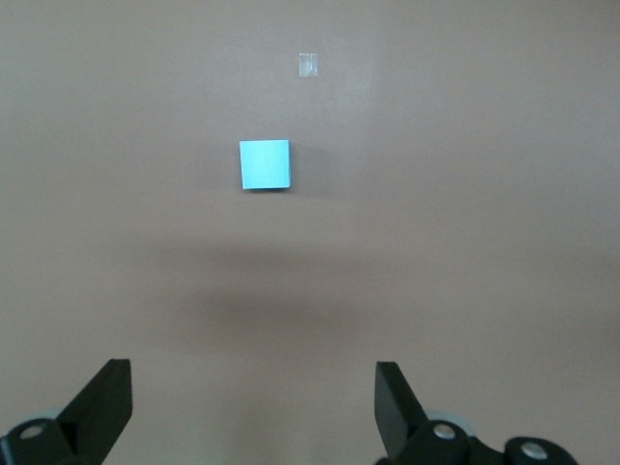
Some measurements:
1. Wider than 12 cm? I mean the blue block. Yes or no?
no
